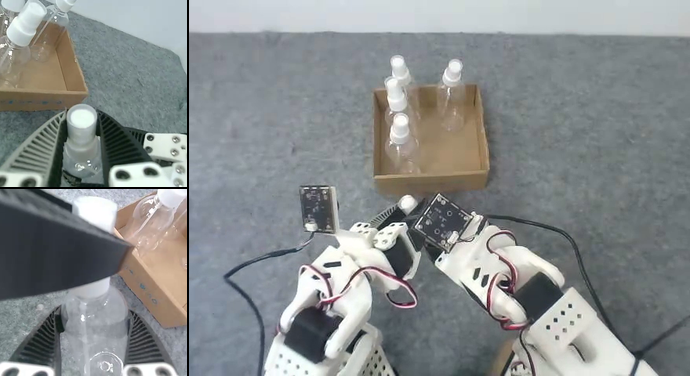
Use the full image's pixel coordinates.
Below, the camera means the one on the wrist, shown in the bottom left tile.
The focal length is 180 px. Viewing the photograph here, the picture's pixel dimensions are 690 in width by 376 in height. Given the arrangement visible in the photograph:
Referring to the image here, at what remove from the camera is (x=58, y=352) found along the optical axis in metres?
0.095

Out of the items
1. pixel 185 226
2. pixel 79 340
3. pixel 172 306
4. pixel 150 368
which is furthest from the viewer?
pixel 185 226

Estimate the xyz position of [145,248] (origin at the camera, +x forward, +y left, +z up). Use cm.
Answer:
(26.3, -7.8, 5.1)

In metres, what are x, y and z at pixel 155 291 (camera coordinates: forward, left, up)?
(0.206, -0.073, -0.011)

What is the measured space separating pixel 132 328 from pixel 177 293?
6.98 inches

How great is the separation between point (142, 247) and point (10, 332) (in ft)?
0.675

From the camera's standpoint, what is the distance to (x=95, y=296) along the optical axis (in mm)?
105

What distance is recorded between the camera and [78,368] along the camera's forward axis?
0.643 feet

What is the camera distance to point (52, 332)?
0.344 ft

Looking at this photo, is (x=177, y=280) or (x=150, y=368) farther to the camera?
(x=177, y=280)

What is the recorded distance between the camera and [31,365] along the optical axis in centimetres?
7.9

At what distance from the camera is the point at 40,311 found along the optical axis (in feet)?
0.694

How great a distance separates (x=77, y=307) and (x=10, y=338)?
0.127 meters

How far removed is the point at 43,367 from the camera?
7.8cm

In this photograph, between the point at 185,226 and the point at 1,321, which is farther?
the point at 185,226

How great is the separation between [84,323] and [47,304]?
4.58 inches

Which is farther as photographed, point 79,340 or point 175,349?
point 175,349

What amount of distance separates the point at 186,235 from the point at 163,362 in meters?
0.273

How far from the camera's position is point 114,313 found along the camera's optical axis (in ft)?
0.369

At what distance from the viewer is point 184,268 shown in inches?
10.78

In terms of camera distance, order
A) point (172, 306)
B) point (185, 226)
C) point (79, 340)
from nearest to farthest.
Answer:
point (79, 340)
point (172, 306)
point (185, 226)

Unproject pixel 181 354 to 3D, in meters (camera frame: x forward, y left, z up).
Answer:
(0.223, -0.112, -0.092)

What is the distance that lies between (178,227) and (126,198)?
10.3 centimetres
